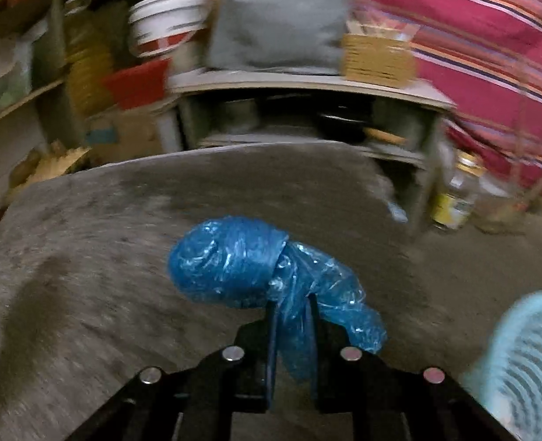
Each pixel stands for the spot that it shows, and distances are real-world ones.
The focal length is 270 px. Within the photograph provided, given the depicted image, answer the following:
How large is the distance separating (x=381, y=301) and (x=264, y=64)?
0.751 metres

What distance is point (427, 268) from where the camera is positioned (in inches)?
32.26

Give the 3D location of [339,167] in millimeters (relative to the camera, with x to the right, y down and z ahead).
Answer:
(92, -73, 356)

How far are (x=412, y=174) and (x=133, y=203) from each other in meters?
0.769

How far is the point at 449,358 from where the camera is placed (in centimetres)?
15.4

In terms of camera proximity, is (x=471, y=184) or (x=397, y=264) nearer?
(x=397, y=264)

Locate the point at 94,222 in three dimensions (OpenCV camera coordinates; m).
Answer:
(-0.247, 0.000, 0.320)

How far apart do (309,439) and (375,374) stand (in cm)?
11.7

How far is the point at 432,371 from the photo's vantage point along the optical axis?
6.0cm

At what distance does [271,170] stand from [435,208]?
2.804ft

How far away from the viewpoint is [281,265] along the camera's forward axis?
117 millimetres

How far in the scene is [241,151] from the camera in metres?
0.412

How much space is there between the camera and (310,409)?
0.478 ft

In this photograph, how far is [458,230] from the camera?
933 millimetres

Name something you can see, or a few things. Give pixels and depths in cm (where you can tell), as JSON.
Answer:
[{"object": "glass jar", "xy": [459, 193]}, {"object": "crumpled blue plastic bag", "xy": [245, 263], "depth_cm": 11.3}]

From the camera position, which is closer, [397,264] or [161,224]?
[397,264]

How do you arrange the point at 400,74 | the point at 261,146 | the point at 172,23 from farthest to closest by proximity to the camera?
the point at 172,23 > the point at 400,74 > the point at 261,146

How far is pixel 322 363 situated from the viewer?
0.073 meters
